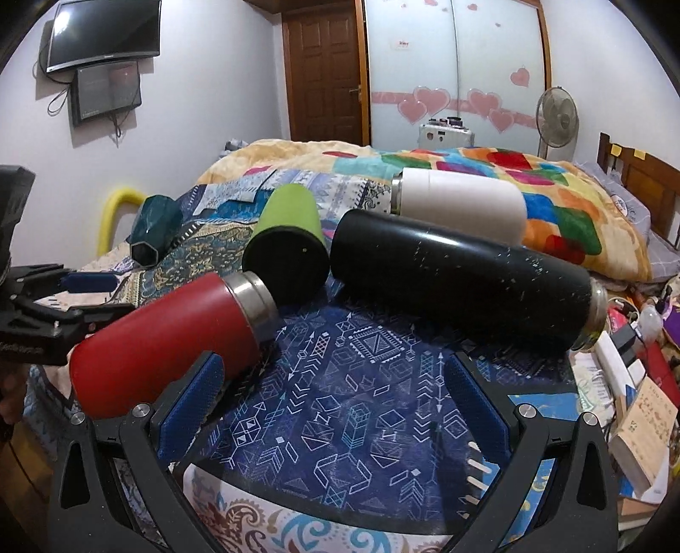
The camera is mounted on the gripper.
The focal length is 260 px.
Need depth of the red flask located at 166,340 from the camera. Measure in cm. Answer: Looks like 10.4 cm.
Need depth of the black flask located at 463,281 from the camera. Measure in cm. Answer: Looks like 14.6 cm.
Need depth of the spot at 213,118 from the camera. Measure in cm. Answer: Looks like 149.3 cm.
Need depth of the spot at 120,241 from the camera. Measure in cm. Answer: Looks like 102.0 cm.
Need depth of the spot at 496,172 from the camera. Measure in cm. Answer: Looks like 67.1 cm.
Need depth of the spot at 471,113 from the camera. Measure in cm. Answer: Looks like 149.4 cm.
